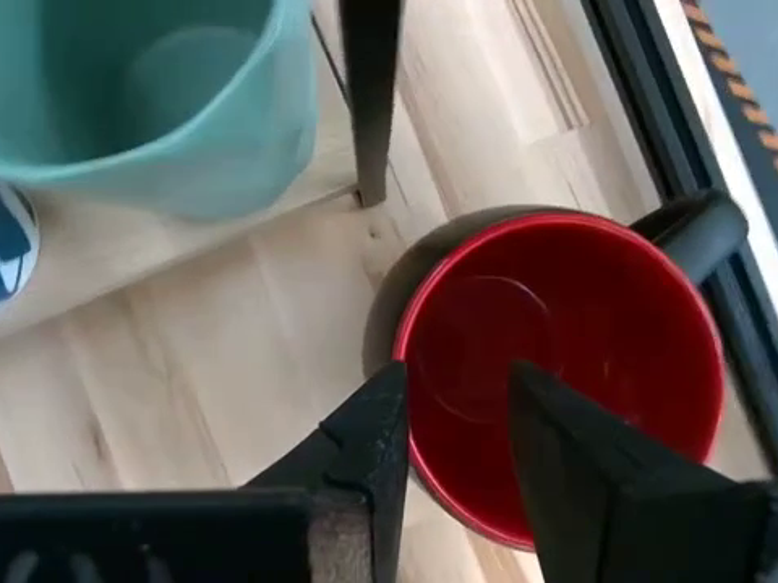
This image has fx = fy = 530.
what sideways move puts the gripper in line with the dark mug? right: 5 centimetres
